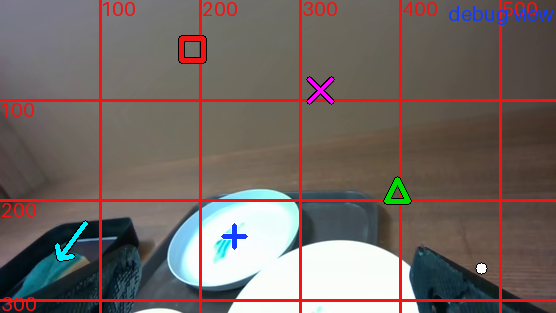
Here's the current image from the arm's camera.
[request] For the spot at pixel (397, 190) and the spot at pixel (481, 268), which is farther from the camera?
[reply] the spot at pixel (397, 190)
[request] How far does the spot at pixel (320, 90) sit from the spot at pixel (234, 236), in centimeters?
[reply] ~34.6 centimeters
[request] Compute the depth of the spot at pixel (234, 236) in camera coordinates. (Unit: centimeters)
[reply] ~39.9 centimeters
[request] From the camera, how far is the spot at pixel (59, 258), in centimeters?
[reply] ~41.1 centimeters
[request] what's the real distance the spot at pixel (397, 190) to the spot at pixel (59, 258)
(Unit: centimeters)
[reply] ~50.2 centimeters
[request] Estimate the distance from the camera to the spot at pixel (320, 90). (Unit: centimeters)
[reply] ~58.4 centimeters
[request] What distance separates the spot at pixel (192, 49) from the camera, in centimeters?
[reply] ~60.7 centimeters
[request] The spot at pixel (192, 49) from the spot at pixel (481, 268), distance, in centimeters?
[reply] ~60.8 centimeters
